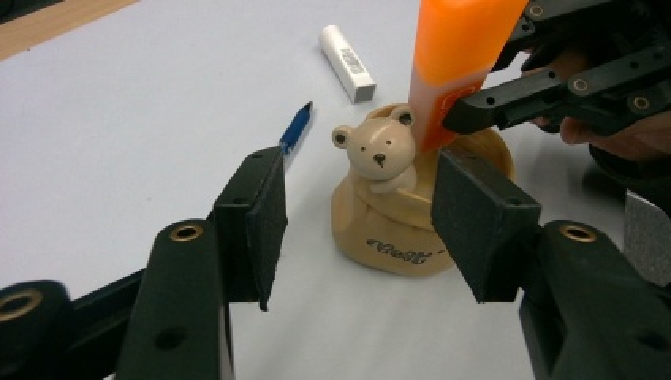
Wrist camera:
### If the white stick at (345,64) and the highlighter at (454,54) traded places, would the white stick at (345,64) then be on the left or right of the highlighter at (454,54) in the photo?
right

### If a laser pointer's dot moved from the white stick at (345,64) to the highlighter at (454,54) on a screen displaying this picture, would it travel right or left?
right

